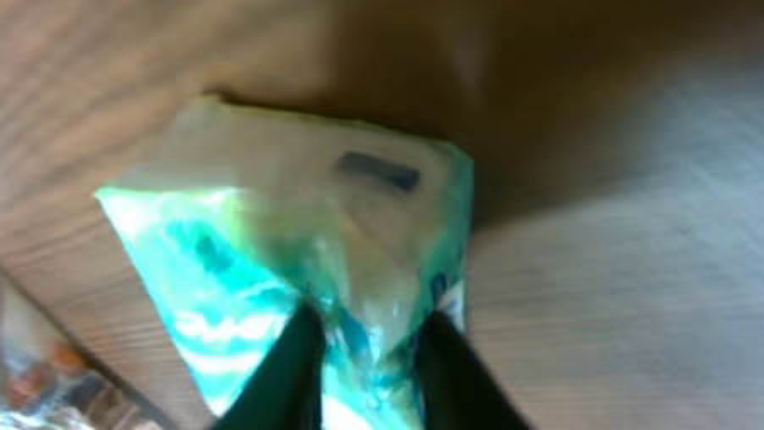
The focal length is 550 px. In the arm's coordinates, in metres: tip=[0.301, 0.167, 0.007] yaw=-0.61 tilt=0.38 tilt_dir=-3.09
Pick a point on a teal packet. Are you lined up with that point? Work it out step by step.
Teal packet: at (282, 207)
Where the gripper would land: (413, 265)
Error right in the picture ~ -0.015 m
Error up in the picture ~ 0.029 m
Picture right, in the arm's axes = (cos(yaw), sin(yaw)) = (cos(-0.61), sin(-0.61)) = (0.820, -0.573)
Picture up, in the arm's axes = (-sin(yaw), cos(yaw)) = (0.573, 0.820)
Move = error right * picture right + error up * picture up = -0.015 * (0.820, -0.573) + 0.029 * (0.573, 0.820) = (0.004, 0.032) m
New position = tip + move = (0.301, 0.167) + (0.004, 0.032) = (0.305, 0.199) m
Length of the move = sqrt(0.004**2 + 0.032**2) = 0.032 m
Lined up (within 0.02 m)? 0.032 >= 0.02, so no
